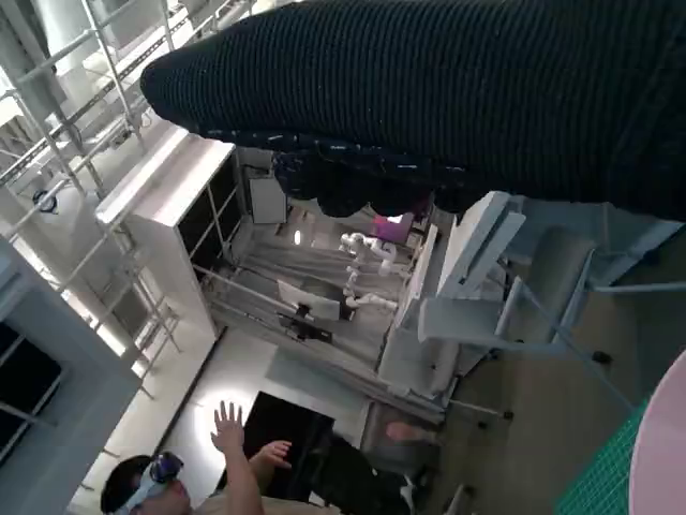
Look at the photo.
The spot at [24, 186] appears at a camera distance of 240cm.
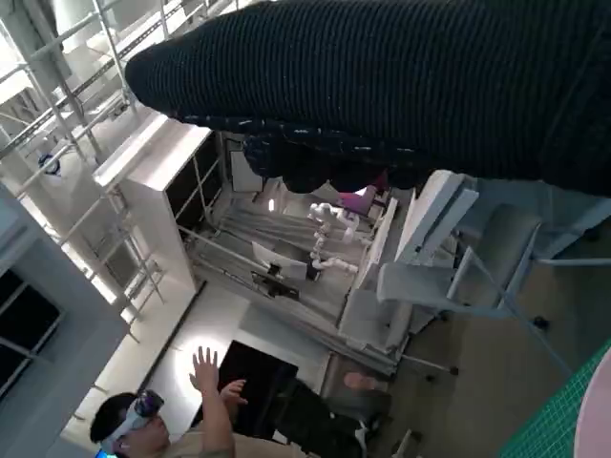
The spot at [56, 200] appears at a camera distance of 266cm.
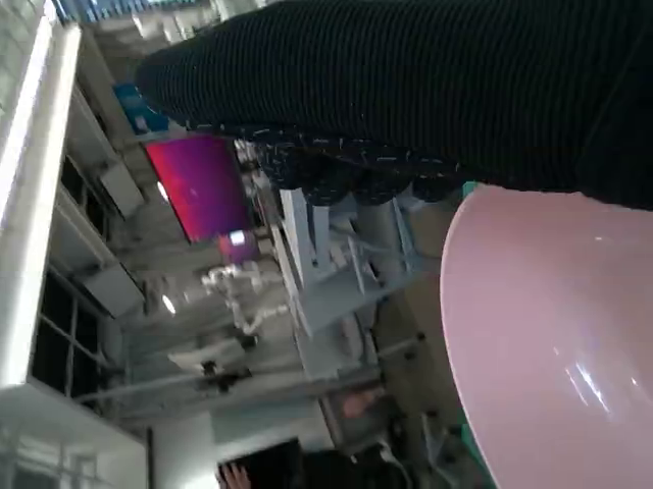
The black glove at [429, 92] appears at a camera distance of 6cm.
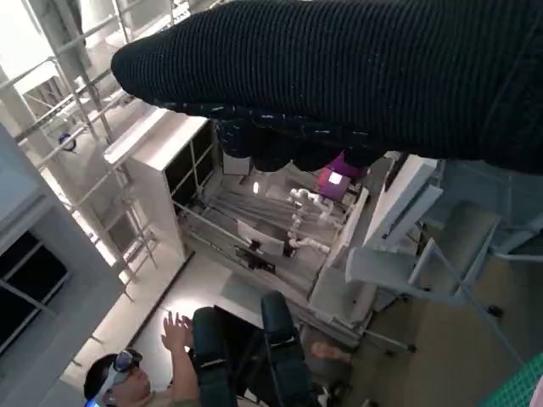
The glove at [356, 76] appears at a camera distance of 7cm.
